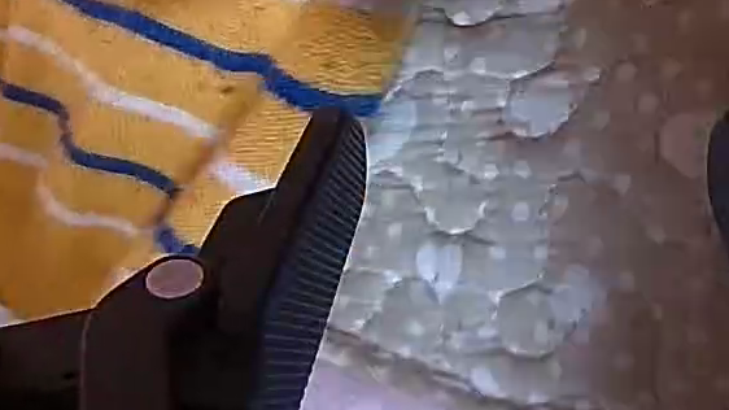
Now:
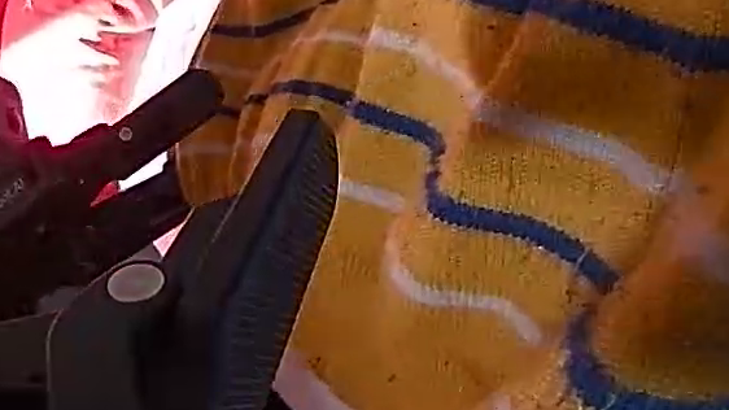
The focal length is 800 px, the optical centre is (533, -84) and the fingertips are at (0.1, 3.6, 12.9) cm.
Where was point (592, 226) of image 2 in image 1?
[167, 162]
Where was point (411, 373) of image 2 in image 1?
[71, 278]
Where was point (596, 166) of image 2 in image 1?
[161, 123]
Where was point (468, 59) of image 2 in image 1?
[82, 53]
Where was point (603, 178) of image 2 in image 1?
[166, 130]
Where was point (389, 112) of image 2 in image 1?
[29, 91]
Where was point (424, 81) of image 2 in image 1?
[52, 69]
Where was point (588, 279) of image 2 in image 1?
[164, 192]
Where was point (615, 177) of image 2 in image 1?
[173, 129]
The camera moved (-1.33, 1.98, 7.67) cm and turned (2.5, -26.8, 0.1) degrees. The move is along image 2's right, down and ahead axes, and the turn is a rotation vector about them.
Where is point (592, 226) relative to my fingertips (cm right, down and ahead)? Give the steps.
In image 1: (167, 162)
Lens distortion: too large to triangulate
Depth by eye ≈ 12.2 cm
Right of the camera ≈ 1.0 cm
Down from the camera ≈ 5.0 cm
From the fingertips = (right, down, depth) - fingertips = (1.0, 5.0, 12.2) - (0.1, 3.6, 12.9) = (0.9, 1.4, -0.7) cm
Between the fingers? maybe
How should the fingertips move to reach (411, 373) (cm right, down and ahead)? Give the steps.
In image 1: (71, 278)
Lens distortion: too large to triangulate
Depth by eye ≈ 14.7 cm
Right of the camera ≈ -2.5 cm
Down from the camera ≈ 9.6 cm
From the fingertips = (right, down, depth) - fingertips = (-2.5, 9.6, 14.7) - (0.1, 3.6, 12.9) = (-2.6, 6.0, 1.8) cm
Between the fingers? no
